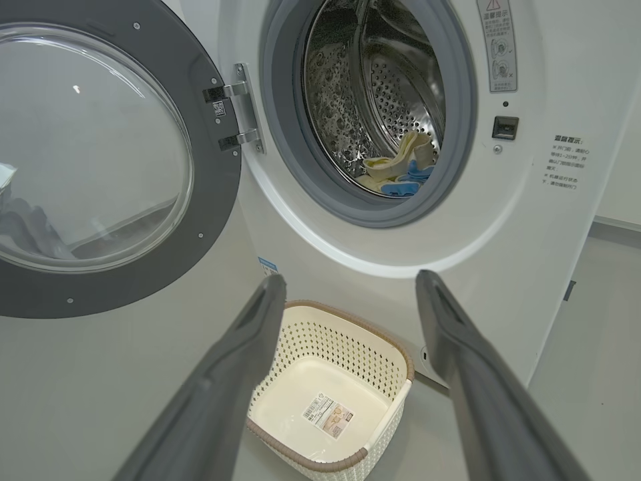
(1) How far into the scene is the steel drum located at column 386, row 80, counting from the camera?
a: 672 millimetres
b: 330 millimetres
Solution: a
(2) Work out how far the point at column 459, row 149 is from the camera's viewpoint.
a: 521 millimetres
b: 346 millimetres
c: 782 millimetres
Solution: b
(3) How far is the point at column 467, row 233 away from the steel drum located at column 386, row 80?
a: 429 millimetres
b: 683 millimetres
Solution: a
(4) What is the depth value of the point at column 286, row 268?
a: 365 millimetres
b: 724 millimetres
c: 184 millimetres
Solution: b
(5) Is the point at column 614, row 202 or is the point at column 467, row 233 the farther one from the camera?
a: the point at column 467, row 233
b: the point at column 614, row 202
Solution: b
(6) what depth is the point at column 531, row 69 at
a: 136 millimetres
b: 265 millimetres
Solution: b
